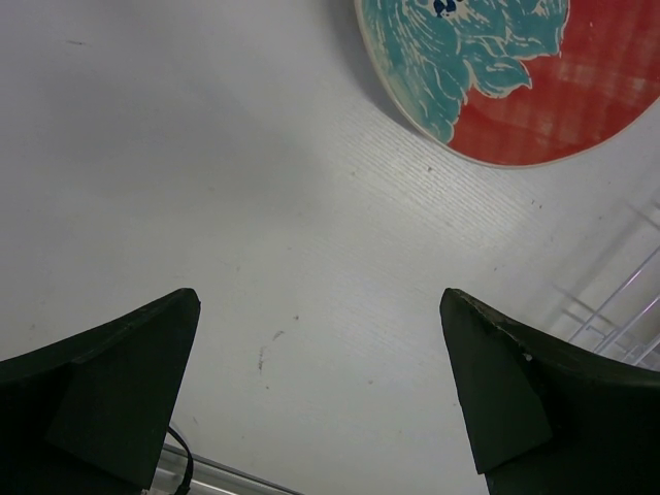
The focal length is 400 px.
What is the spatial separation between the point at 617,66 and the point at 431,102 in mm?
120

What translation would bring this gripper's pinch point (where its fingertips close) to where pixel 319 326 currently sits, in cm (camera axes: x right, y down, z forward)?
(-0.5, 4.2, 17.5)

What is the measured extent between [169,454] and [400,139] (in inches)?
13.09

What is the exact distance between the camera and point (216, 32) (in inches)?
9.54

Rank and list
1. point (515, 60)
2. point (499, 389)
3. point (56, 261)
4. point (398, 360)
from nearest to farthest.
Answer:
point (499, 389)
point (515, 60)
point (56, 261)
point (398, 360)

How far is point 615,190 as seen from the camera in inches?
11.92

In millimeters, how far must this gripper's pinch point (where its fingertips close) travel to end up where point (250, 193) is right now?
152

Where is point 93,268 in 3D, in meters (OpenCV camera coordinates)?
(-0.175, 0.011, 0.291)

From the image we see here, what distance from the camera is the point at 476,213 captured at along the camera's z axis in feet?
0.985

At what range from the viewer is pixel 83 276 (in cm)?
29.3

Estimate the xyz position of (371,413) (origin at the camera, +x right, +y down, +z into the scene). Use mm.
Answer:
(35, 144, 363)

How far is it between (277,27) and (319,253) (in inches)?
5.95

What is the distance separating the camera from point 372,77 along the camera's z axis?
25.9 centimetres

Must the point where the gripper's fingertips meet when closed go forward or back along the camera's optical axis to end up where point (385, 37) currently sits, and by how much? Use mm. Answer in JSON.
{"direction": "forward", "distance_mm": 68}

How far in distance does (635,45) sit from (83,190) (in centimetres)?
36.3

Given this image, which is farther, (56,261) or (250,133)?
(56,261)

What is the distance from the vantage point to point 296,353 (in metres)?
0.333

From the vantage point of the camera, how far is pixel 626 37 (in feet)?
0.787

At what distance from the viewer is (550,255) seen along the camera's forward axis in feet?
1.044

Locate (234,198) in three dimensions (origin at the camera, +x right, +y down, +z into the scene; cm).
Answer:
(-6.8, -3.8, 28.1)

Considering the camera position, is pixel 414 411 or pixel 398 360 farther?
pixel 414 411

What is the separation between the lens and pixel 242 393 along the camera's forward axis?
1.126 feet

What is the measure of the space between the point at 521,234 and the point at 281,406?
246 mm

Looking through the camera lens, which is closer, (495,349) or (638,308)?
(495,349)

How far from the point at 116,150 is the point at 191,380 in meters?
0.189

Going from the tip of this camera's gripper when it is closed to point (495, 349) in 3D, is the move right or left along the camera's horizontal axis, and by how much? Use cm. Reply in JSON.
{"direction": "right", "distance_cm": 4.6}

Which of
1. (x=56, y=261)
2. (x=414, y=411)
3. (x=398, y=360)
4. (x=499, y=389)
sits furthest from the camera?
(x=414, y=411)
